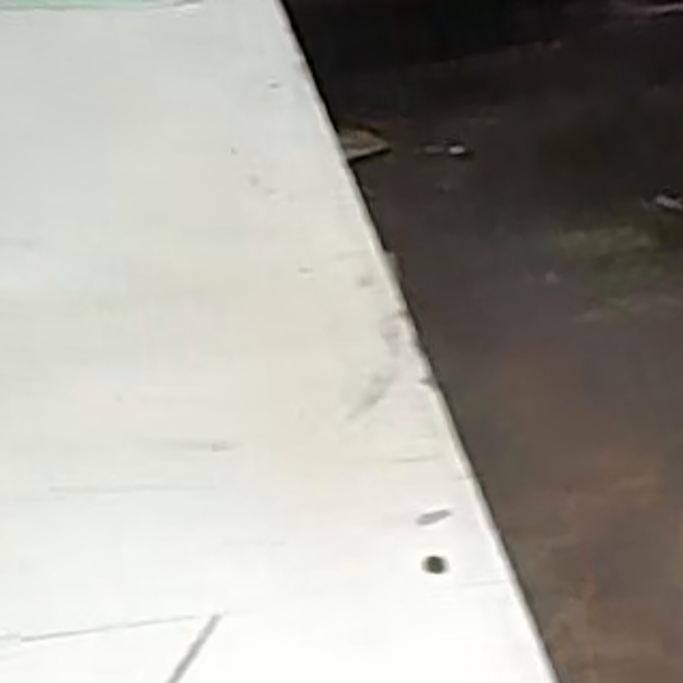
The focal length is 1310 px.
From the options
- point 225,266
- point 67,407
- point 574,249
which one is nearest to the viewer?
point 67,407

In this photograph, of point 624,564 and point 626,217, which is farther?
point 626,217

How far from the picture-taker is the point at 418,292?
1.575m

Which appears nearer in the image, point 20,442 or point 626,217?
point 20,442

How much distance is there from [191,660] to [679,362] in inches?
48.14

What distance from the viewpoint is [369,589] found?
0.498 meters

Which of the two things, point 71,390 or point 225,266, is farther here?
point 225,266

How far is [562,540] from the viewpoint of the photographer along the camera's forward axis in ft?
4.516

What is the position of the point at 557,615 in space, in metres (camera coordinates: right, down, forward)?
(0.220, 0.278, 1.322)

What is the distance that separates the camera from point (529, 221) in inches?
66.40

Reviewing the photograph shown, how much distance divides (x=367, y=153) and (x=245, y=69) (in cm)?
120.5

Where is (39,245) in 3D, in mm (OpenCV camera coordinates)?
(-142, -45, 630)

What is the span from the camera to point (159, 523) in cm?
51.8

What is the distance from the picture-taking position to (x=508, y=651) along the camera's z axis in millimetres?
479

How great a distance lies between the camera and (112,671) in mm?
472

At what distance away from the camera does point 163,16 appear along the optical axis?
804 mm

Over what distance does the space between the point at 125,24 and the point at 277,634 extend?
446 mm

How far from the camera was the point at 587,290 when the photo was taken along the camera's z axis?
1622 mm

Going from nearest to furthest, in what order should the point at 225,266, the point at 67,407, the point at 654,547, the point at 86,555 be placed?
the point at 86,555, the point at 67,407, the point at 225,266, the point at 654,547

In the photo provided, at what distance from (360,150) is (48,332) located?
53.84 inches

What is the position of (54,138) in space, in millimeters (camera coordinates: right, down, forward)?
(-149, -106, 696)

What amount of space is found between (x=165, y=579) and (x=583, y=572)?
0.931 m

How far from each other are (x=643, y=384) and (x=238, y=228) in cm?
103.8
